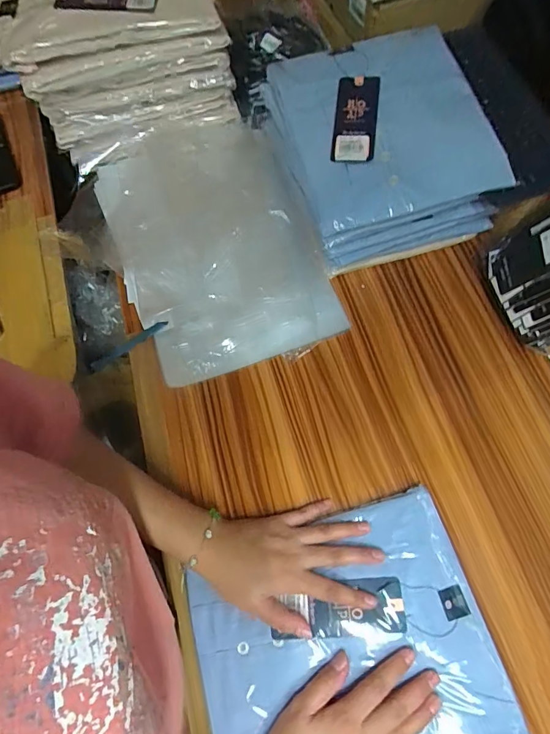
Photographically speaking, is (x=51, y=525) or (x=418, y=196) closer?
(x=51, y=525)

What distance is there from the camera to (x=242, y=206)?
0.52m

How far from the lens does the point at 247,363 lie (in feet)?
1.67

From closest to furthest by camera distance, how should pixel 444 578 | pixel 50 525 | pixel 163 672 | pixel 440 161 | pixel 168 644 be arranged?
pixel 50 525, pixel 163 672, pixel 168 644, pixel 444 578, pixel 440 161

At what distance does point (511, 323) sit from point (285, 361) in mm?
267

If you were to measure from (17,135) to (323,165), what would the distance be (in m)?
0.61

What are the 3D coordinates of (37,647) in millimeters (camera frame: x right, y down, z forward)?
(-99, 117, 177)

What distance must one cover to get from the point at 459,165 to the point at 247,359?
12.21 inches

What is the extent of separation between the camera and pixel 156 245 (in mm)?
534

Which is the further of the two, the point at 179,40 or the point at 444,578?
the point at 179,40

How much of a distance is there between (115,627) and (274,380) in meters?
0.33

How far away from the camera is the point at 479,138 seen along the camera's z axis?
45.2 centimetres

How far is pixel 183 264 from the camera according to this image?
507mm

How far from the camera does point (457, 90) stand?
47.1cm

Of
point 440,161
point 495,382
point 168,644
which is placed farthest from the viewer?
point 495,382

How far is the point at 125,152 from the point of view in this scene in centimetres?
61.4

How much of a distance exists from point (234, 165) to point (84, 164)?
23.9cm

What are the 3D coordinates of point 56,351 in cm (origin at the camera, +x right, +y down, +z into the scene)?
(-27.5, -1.9, 53.5)

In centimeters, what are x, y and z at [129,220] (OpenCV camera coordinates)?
(-19.2, -19.3, 56.1)

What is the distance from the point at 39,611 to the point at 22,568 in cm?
1.9

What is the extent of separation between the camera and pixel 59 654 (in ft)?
0.60

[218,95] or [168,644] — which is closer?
[168,644]

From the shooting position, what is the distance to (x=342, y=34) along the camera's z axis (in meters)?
0.66
